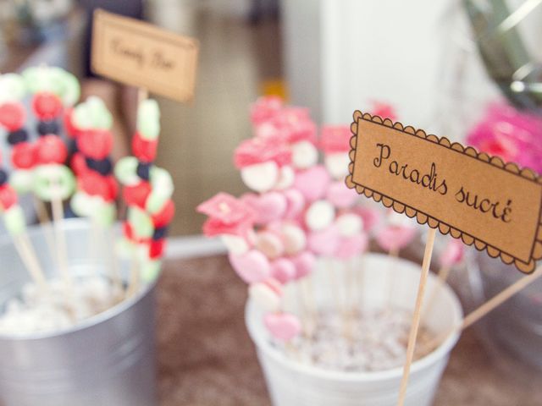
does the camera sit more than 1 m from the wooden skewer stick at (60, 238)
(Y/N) N
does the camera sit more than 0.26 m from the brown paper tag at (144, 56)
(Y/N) Y
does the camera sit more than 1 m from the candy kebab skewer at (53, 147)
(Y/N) N
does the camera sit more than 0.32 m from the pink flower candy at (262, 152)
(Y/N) Y
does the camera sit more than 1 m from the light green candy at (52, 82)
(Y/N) N
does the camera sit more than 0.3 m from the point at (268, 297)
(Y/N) Y
